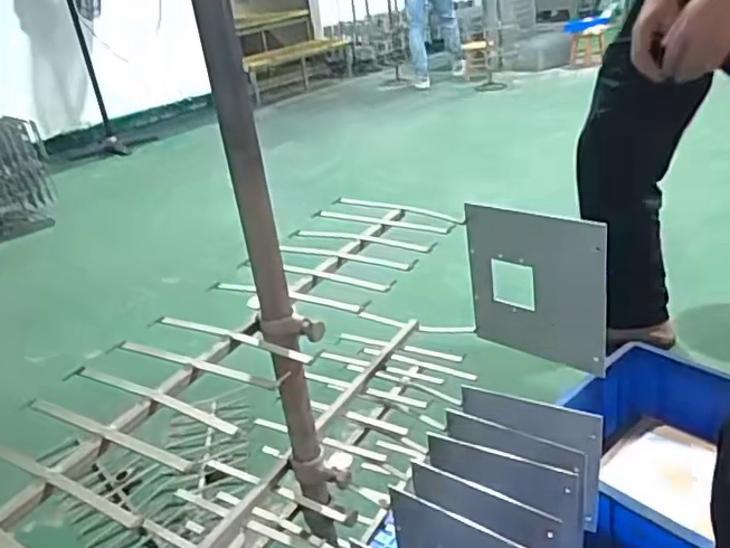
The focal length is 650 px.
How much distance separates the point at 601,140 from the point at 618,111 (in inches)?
3.04

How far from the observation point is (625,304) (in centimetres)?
158.7

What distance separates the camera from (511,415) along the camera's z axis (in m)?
0.72

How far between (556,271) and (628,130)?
832 mm

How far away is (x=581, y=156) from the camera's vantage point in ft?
4.64

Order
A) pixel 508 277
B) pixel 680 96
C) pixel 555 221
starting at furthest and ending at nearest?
pixel 680 96
pixel 508 277
pixel 555 221

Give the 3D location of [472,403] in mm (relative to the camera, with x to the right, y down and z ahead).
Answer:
(126, 151, 759)

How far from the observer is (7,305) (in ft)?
6.67

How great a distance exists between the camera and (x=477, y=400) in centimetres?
75.7

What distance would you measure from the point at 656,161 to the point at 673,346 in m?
0.47

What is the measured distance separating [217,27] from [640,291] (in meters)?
1.39

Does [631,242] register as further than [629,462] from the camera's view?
Yes

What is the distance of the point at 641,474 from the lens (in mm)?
1085

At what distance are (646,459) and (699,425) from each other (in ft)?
0.52

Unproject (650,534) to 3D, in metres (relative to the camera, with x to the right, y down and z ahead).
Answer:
(0.422, 0.385, 0.956)

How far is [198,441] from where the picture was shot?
1.02m

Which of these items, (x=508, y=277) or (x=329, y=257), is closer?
(x=329, y=257)

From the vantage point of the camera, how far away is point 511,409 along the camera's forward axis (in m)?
0.73

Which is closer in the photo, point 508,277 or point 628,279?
point 508,277

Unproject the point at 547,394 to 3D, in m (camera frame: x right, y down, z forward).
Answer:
(0.368, 0.243, 1.309)

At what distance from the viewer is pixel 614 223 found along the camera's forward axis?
150.6cm

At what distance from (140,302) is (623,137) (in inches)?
68.82

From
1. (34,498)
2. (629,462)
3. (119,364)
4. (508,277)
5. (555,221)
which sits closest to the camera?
(34,498)
